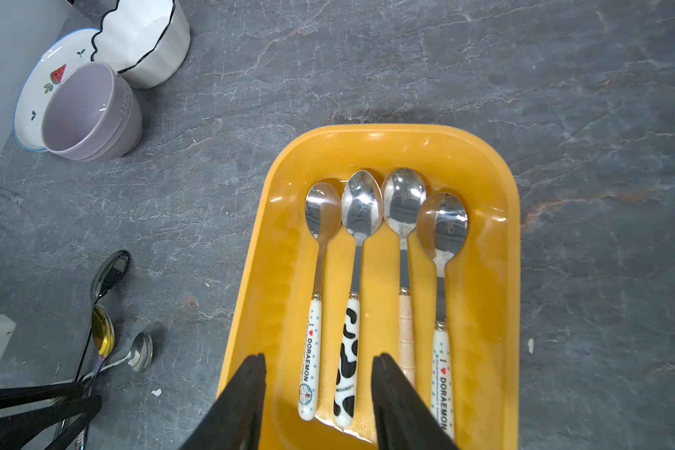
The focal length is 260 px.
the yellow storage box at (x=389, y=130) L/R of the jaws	right
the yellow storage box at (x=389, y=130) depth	0.186 meters
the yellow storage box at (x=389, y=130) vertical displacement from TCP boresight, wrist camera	up: 0.056 meters
